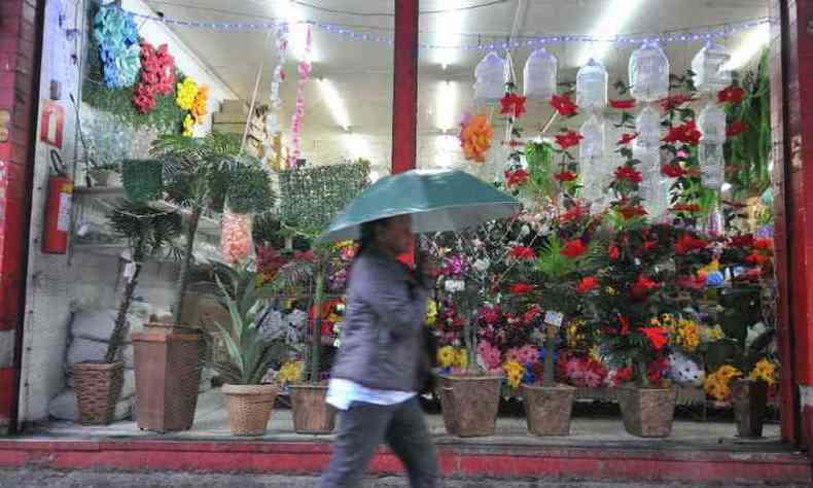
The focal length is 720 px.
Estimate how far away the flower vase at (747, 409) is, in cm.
482.0
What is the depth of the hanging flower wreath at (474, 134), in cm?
547.7
